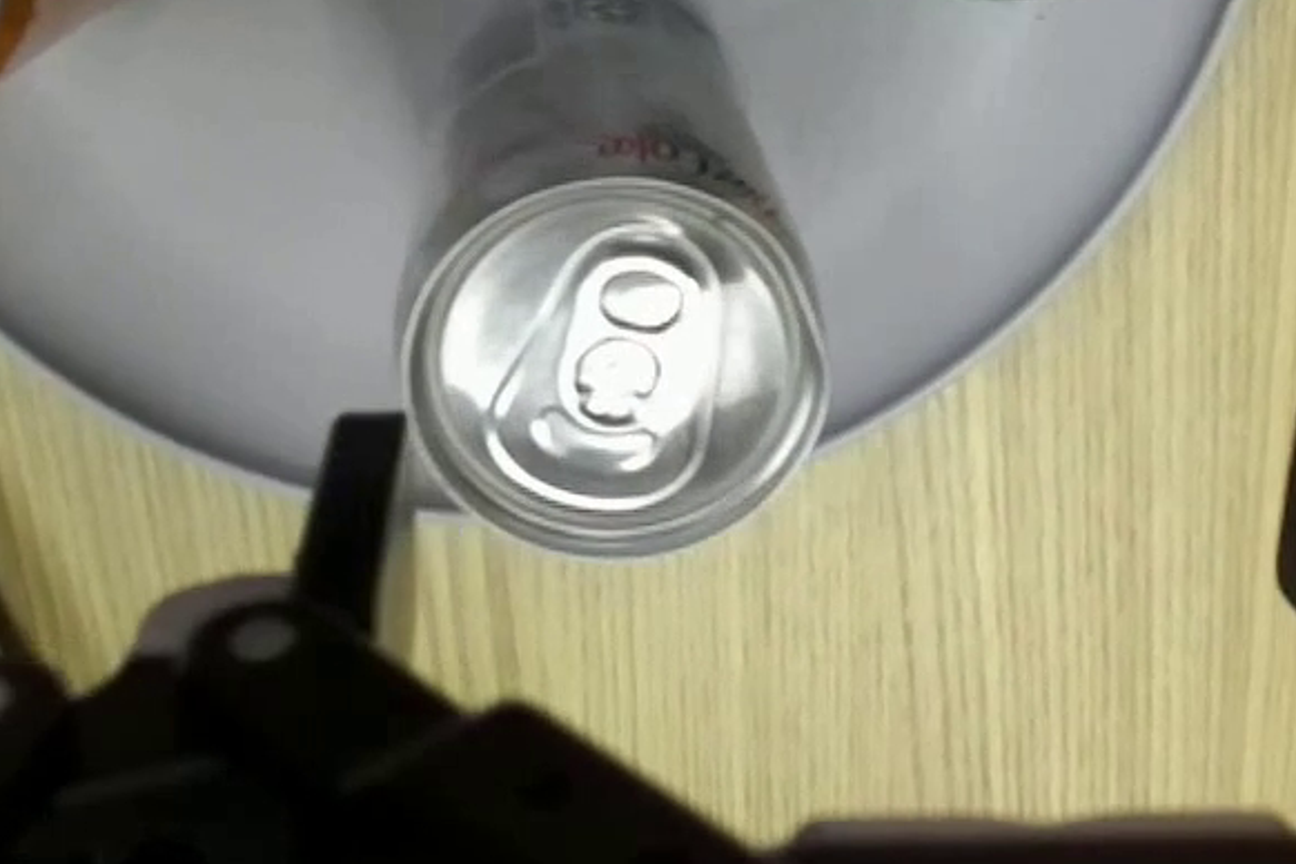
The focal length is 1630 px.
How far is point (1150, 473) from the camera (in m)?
0.331
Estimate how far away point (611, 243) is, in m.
0.200
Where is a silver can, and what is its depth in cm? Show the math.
Position in the image: (613, 341)
Endpoints: (405, 319), (788, 223)
Size in the image = √((788 − 405)² + (319 − 223)²) = 395 px
Physical size ≈ 4.9 cm
Depth = focal length × physical size ÷ size in the image = 1630 × 4.9 ÷ 395 = 20.2 cm
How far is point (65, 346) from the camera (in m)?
0.305
